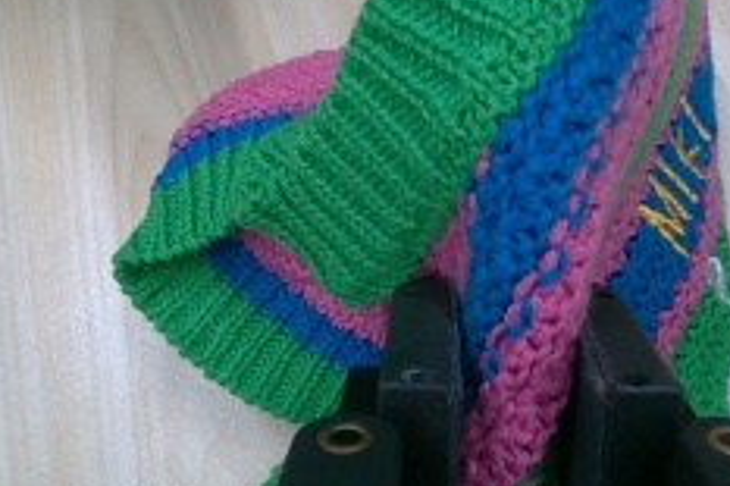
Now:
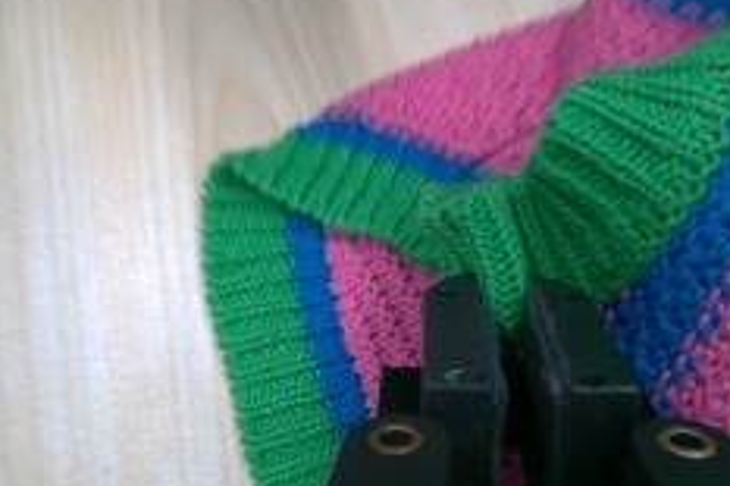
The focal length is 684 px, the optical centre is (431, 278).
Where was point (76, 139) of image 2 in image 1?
[16, 200]
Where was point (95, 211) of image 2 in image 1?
[32, 261]
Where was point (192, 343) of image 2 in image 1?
[114, 368]
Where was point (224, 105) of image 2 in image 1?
[140, 158]
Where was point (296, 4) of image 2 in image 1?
[202, 62]
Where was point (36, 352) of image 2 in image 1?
out of view
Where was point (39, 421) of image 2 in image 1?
out of view
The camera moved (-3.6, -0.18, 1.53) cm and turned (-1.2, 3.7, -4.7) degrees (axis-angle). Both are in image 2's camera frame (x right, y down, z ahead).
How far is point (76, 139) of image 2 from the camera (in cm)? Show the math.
Match in image 1: (16, 200)
Lens distortion: small
With the camera's turn undone = (16, 200) rotated by (1.2, -3.7, 4.7) degrees = (-40, 145)
Shift in x = -40 - 76 = -116 px
Pixels from centre = -40 - 431 = -471 px
Depth = (focal length * move right - pixels from centre * move ahead) / shift = (684 * (-3.6) - (-471) * 1.53) / (-116) = (-2462.4 - (-720.63)) / (-116) = -1741.77 / (-116) = 15.0 cm
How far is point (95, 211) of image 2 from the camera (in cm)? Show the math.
Match in image 1: (32, 261)
Lens distortion: small
With the camera's turn undone = (32, 261) rotated by (1.2, -3.7, 4.7) degrees = (-27, 210)
Shift in x = -27 - 95 = -122 px
Pixels from centre = -27 - 431 = -458 px
Depth = (focal length * move right - pixels from centre * move ahead) / shift = (684 * (-3.6) - (-458) * 1.53) / (-122) = (-2462.4 - (-700.74)) / (-122) = -1761.66 / (-122) = 14.4 cm
